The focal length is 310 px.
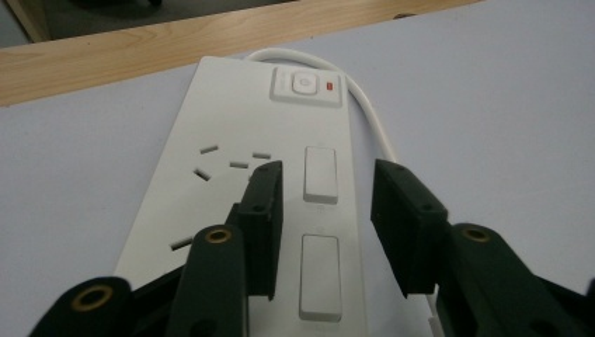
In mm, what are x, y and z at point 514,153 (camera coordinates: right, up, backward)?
(137, 10, -192)

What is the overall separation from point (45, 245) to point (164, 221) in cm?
6.0

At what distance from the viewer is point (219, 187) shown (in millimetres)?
124

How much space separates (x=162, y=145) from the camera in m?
0.165

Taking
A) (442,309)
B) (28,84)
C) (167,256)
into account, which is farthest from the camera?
(28,84)

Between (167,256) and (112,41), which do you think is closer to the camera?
(167,256)

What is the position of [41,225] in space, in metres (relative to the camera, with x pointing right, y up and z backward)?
(-0.112, -0.025, -0.132)

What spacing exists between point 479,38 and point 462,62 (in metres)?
0.051

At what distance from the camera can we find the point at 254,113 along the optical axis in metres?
0.151

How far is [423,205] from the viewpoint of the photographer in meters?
0.076

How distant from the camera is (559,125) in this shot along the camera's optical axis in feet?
0.701

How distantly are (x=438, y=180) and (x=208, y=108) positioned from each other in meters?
0.131

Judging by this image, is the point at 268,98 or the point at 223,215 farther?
the point at 268,98

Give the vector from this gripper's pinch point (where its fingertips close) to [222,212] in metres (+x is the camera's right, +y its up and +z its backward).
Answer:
(-0.039, -0.009, -0.004)

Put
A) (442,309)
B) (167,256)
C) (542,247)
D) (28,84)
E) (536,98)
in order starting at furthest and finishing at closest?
(536,98) > (28,84) > (542,247) > (167,256) > (442,309)

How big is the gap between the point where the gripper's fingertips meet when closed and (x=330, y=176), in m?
0.019

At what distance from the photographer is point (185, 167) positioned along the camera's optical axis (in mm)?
127

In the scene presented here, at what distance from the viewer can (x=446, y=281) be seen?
2.77 inches

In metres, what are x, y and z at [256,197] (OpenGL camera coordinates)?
(-0.011, -0.007, -0.078)

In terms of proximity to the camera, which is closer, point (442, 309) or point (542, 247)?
point (442, 309)

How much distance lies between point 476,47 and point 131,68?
0.946 ft

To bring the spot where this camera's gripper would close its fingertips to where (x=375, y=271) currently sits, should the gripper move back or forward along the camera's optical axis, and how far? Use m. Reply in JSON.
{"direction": "forward", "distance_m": 0.023}

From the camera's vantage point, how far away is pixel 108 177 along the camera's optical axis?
0.489 ft

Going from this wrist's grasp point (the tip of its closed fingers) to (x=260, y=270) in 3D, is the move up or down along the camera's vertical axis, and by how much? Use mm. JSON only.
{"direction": "down", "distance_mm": 17}

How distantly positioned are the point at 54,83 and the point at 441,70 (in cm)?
28.6

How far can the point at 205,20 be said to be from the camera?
11.12 inches

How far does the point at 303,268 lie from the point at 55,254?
0.104m
